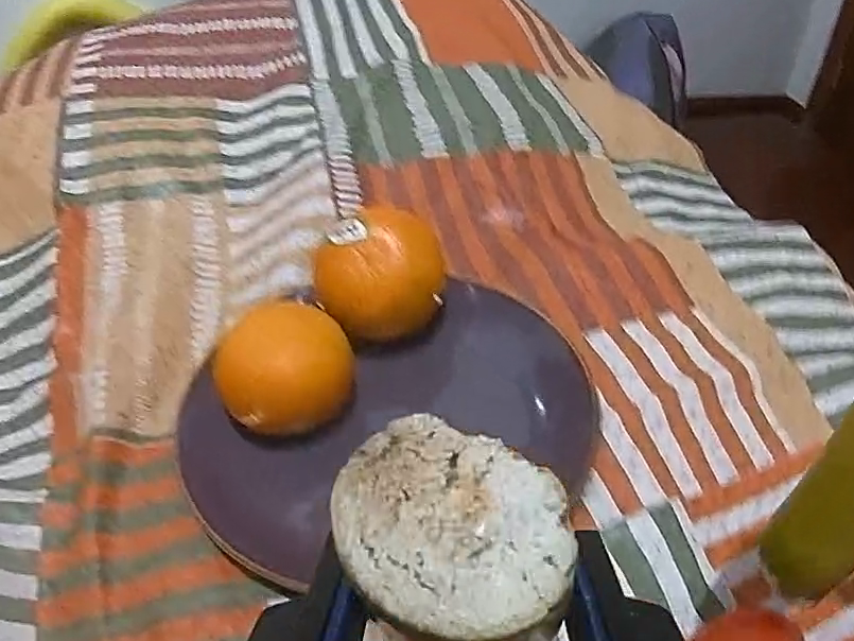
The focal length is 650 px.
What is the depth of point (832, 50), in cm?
168.9
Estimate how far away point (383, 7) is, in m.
0.546
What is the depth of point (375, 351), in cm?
33.6
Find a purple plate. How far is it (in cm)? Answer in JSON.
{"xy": [487, 366], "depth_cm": 32.8}
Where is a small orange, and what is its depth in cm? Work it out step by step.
Position in the image: (381, 271)
Edge pixels: (379, 206), (379, 341)
Span in pixels = 341 - 206 = 135 px
Real span: about 6.7 cm
Depth = focal length * real span / span in pixels = 650 * 6.7 / 135 = 32.3 cm
